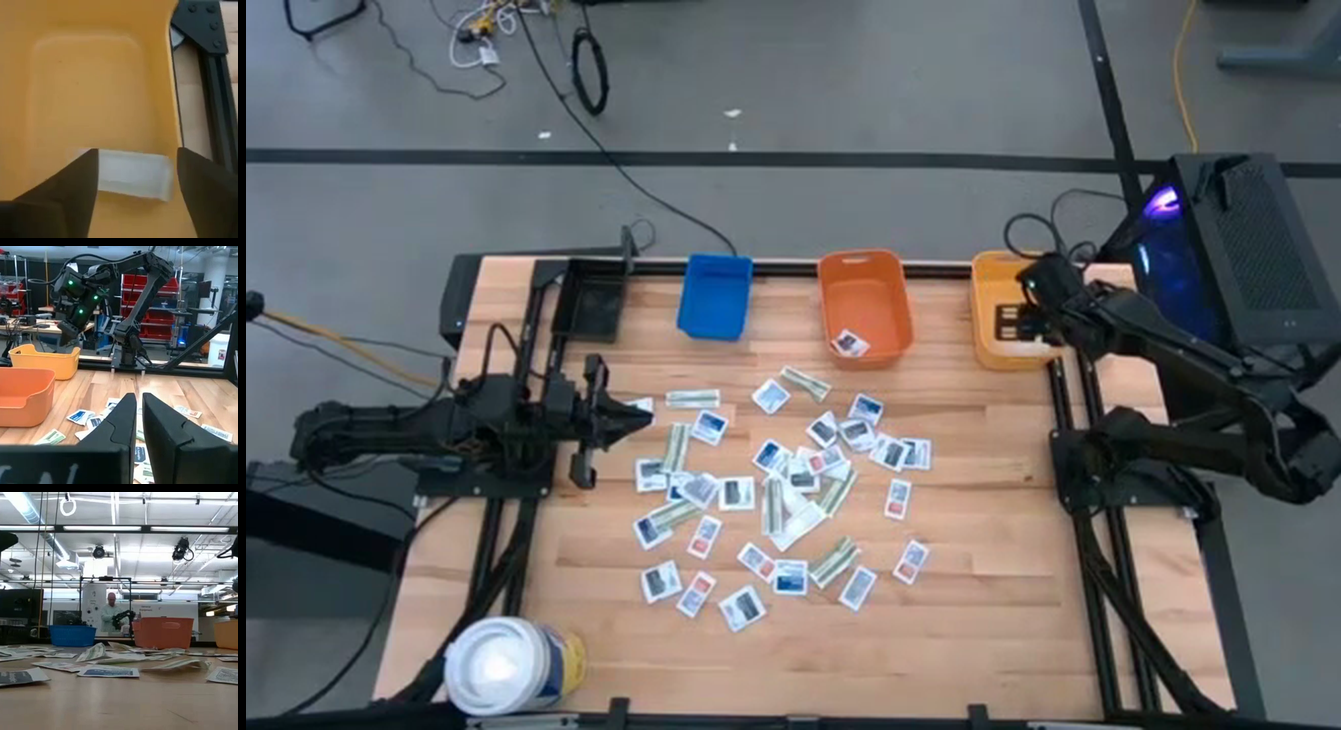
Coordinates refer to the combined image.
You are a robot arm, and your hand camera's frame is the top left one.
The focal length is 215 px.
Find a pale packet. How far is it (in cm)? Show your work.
Position in the image: (131, 173)
Opposite edges: (132, 196), (137, 151)
Span in pixels = √((137 - 132)² + (196 - 151)²) = 45 px
Real span ≈ 3.1 cm
Depth = focal length × real span / span in pixels = 215 × 3.1 / 45 = 14.8 cm
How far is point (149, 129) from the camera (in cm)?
20.1
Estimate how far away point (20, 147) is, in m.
0.185
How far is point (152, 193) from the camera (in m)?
0.151
